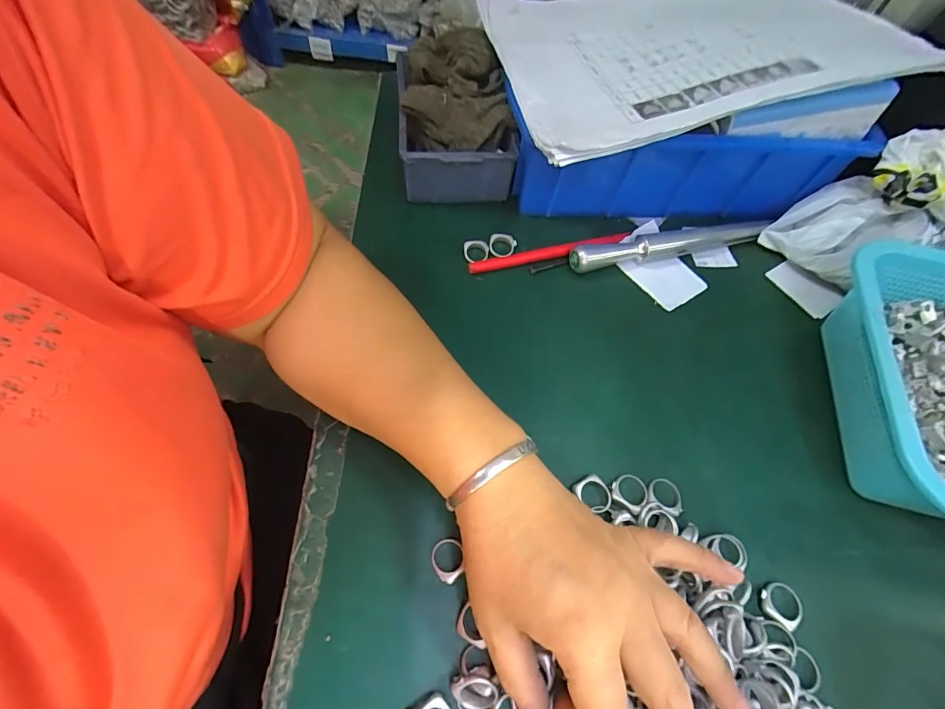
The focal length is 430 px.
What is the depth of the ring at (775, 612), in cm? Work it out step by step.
Edges: (760, 590), (802, 619)
Actual span ~ 2.9 cm
Apparent span = sqrt((802 - 760)**2 + (619 - 590)**2) = 51 px
Distance = focal length * actual span / apparent span = 430 * 2.9 / 51 = 24.5 cm
